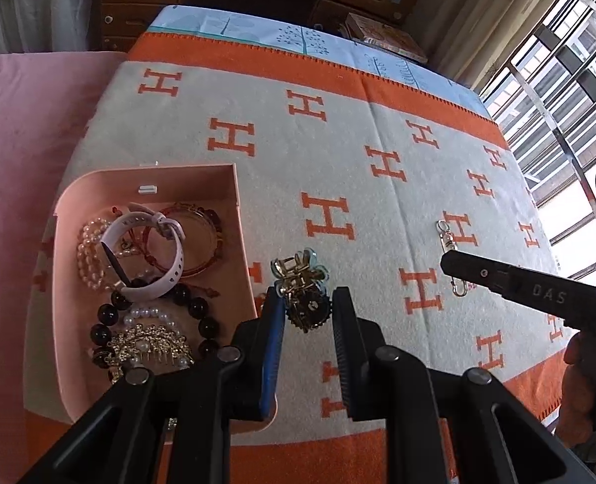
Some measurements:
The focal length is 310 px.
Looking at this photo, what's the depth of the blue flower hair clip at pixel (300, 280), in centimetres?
I'd say 12.7 centimetres.
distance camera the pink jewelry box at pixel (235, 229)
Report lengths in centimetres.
20.5 centimetres, roughly.
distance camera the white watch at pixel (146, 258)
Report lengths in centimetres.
Approximately 20.0 centimetres.
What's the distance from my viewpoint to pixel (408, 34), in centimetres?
I'd estimate 83.7 centimetres.
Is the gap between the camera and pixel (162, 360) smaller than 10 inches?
yep
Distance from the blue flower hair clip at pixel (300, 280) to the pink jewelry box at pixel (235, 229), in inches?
approx 3.6 inches
